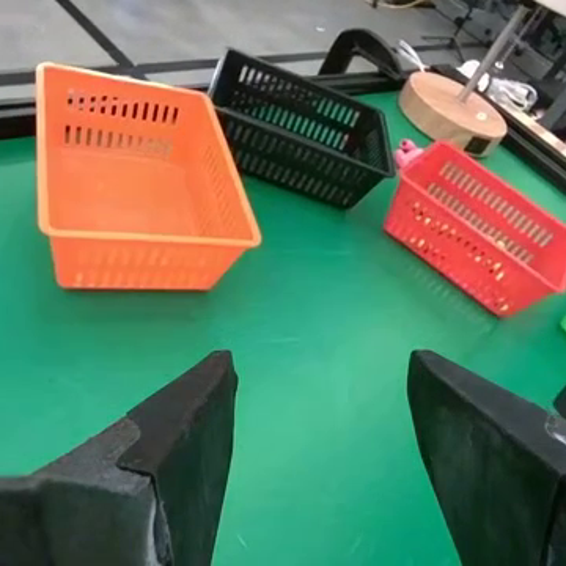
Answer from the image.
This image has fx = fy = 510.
Input: Is the red basket seen at <492, 219> on the gripper's right or left side? Use a full sentence.
Output: Measured against the claw, the red basket seen at <492, 219> lies right.
Input: Should the TCP slide left or right to align with the orange slotted plastic basket seen at <139, 187>? Use a full sentence.
Output: From the hand's current position, the orange slotted plastic basket seen at <139, 187> is to the left.
Input: What's the approach-axis offset to the orange slotted plastic basket seen at <139, 187> from the fingertips? Use a full sentence.
Output: For the fingertips to be even with the orange slotted plastic basket seen at <139, 187>, the arm must advance 269 millimetres.
Input: How far is it, along the gripper's heading, from the fingertips to the red basket seen at <492, 219>? Use a full sentence.
Output: For the fingertips to be even with the red basket seen at <492, 219>, the arm must advance 376 millimetres.
